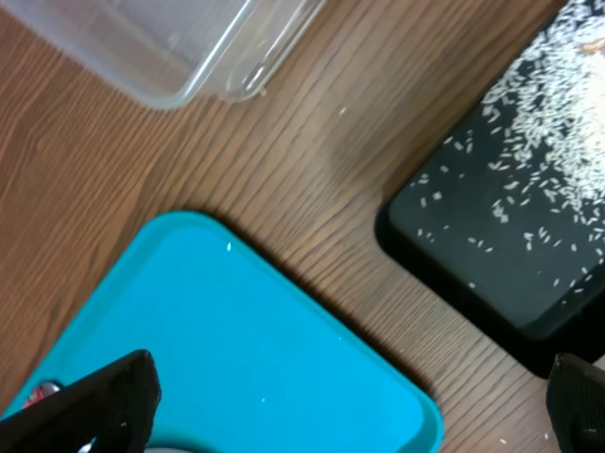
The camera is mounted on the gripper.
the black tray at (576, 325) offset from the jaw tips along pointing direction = 0.183 m
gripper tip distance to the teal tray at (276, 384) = 0.289 m
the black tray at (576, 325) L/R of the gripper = right
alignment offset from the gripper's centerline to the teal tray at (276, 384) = left: 0.066 m / down: 0.204 m
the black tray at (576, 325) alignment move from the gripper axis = right: 0.174 m / down: 0.130 m
